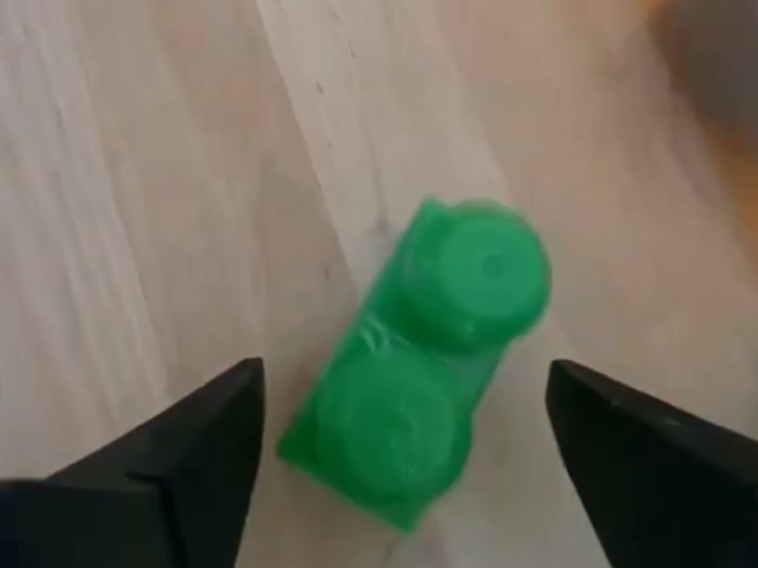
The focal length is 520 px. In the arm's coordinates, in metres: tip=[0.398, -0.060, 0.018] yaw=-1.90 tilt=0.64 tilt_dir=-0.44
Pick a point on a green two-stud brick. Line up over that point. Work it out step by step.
Green two-stud brick: pixel (417, 362)
Going straight down, the gripper lands at: (412, 381)
Offset right in the picture ≈ -0.002 m
Offset up in the picture ≈ 0.000 m
Picture right, in the arm's axes = (cos(yaw), sin(yaw)) = (cos(-1.90), sin(-1.90)) = (-0.323, -0.946)
Picture up, in the arm's axes = (-sin(yaw), cos(yaw)) = (0.946, -0.323)
Move = offset right × picture right + offset up × picture up = -0.002 × (-0.323, -0.946) + 0.000 × (0.946, -0.323) = (0.001, 0.002) m
Target = tip + move = (0.398, -0.060) + (0.001, 0.002) = (0.399, -0.058) m
Length of the move = √(0.001² + 0.002²) = 0.002 m
Lined up already (within 0.02 m)? 0.002 < 0.02, so yes
